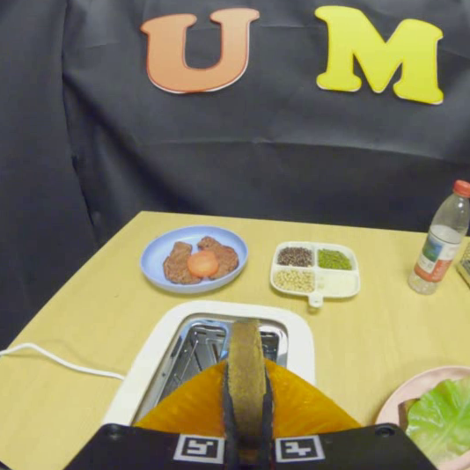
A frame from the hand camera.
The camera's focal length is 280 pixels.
Is the small white tray at x=336, y=281 less wide than 0.3 meters? yes
Which direction must the small white tray at x=336, y=281 be moved, horizontally, to be centred in the photograph? left
Considering only the image's vertical axis, to reach the small white tray at x=336, y=281, which way does the pink plate at x=429, y=378 need to move? up
In terms of the image's left and right, which way does the pink plate at x=429, y=378 go to reach the small white tray at x=336, y=281? left
With the pink plate at x=429, y=378 as the destination, does the small white tray at x=336, y=281 travel closer to the camera or farther from the camera? closer
